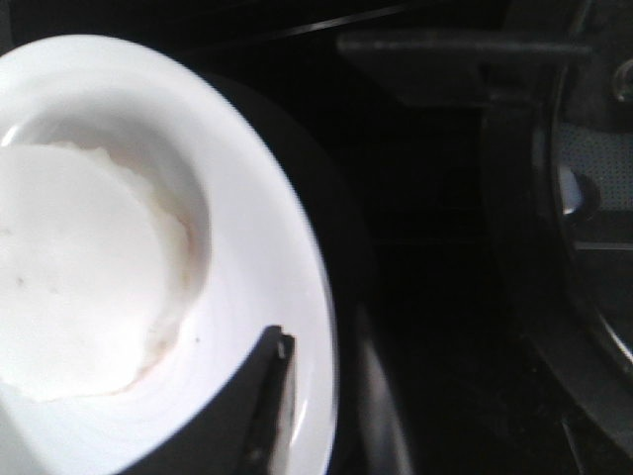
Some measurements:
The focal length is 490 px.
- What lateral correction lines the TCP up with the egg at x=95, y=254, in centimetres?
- 7.7 centimetres to the left
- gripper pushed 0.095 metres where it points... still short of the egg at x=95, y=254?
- No
